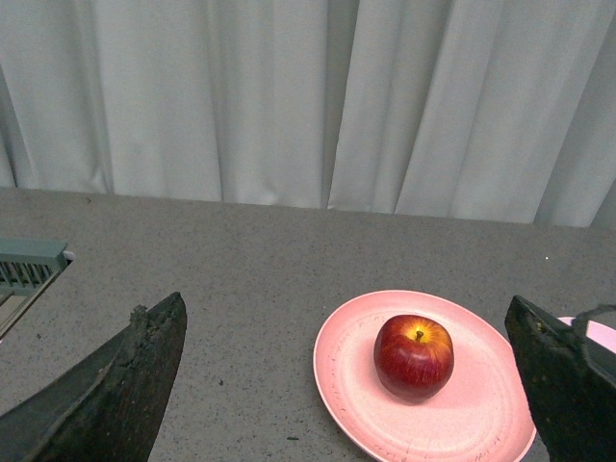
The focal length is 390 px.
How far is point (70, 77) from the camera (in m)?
0.634
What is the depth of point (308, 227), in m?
0.672
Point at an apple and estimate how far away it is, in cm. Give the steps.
Pixel: (414, 346)
Edges: (413, 315), (413, 400)
Apparent size = 400 - 315 = 85 px
Real size ~ 8.2 cm
Distance from the camera = focal length * real size / apparent size = 390 * 8.2 / 85 = 37.6 cm
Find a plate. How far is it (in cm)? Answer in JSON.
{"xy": [477, 419], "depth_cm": 37.6}
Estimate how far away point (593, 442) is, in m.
0.073
